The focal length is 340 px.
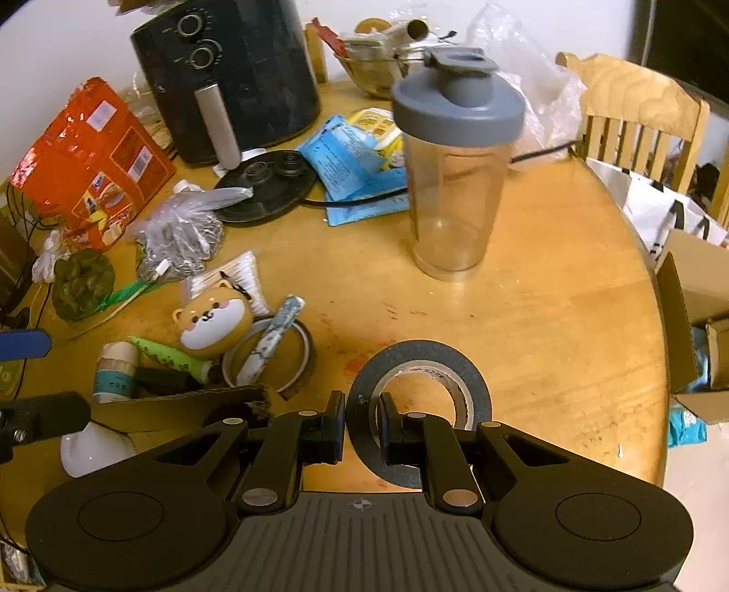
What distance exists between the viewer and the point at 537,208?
35.0 centimetres

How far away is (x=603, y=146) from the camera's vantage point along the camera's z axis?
0.463 metres

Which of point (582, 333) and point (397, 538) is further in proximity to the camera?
point (582, 333)

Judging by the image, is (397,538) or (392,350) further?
(392,350)

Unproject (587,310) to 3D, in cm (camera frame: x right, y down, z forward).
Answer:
(21.9, -0.7, 27.8)

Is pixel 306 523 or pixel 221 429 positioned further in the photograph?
pixel 221 429

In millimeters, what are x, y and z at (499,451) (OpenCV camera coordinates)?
(33, 32, 72)

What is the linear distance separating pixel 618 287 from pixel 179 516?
0.392 meters

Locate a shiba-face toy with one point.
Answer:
[214,321]

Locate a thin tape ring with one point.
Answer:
(274,360)

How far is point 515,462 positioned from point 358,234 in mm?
319

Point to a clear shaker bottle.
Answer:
(456, 160)

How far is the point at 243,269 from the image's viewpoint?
323 millimetres

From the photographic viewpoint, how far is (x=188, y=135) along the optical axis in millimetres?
438

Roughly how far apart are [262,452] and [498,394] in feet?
0.742

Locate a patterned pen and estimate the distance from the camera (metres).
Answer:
(274,337), 0.284 metres

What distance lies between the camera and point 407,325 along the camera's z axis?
0.973 ft

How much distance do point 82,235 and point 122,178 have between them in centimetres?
11.2

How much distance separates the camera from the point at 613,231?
32.3cm

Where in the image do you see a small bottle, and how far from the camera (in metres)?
(116, 371), 0.262 metres

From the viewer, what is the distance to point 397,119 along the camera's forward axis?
193 millimetres

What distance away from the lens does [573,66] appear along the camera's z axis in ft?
1.105

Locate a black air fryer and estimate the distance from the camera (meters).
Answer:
[233, 78], 0.365 meters
